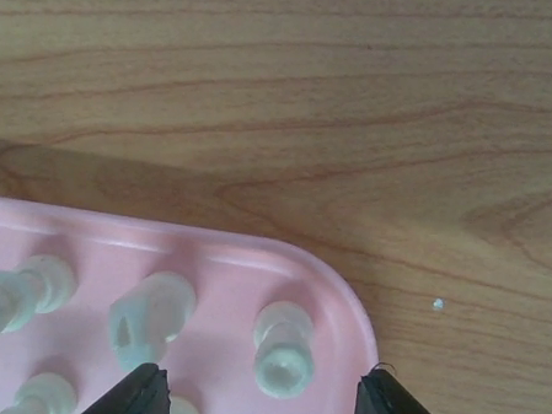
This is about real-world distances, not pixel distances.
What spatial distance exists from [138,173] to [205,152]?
20 millimetres

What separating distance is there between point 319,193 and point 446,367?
0.062m

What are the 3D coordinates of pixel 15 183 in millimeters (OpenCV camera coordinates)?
(-76, -7, 137)

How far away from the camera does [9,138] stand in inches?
5.38

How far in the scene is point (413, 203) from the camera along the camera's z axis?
13.5cm

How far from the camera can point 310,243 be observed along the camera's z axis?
0.447 feet

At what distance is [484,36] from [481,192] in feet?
0.138

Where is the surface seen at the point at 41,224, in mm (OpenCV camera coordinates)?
(-66, 5, 133)

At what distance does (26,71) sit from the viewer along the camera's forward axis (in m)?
0.136

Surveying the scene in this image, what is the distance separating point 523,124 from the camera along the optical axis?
0.133m

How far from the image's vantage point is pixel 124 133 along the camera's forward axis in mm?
136

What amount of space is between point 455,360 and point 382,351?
21mm

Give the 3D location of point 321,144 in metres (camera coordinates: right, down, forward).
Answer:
(0.013, -0.017, 0.135)

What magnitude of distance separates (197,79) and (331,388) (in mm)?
95

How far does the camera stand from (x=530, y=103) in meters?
0.133

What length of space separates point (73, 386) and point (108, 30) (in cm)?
10.3

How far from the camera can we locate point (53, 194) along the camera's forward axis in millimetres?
137

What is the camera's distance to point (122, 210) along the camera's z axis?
13.7cm
